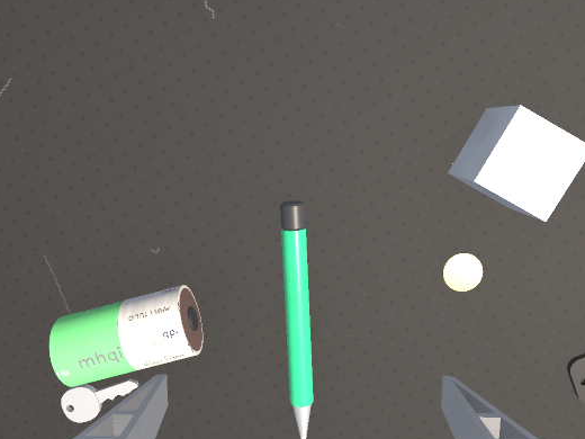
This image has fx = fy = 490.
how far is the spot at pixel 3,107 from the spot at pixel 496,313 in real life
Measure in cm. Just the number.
26
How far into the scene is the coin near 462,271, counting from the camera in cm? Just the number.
24
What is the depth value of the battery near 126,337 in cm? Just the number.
22
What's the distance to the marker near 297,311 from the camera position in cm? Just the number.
24
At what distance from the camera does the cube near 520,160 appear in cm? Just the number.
20
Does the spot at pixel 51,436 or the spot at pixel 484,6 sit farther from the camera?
spot at pixel 51,436
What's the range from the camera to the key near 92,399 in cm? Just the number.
26
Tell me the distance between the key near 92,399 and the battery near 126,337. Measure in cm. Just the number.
6
